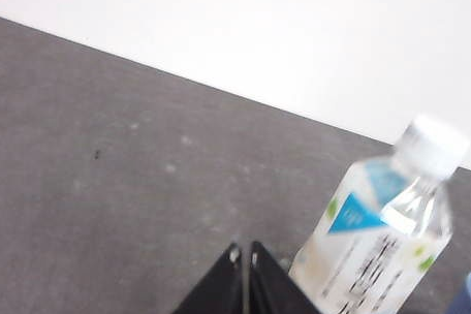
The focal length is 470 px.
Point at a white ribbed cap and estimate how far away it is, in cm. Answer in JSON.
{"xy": [430, 144], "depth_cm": 22.6}
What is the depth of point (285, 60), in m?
0.749
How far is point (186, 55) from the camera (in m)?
0.729
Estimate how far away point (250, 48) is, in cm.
73.3
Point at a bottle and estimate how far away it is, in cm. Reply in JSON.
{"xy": [384, 228], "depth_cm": 22.8}
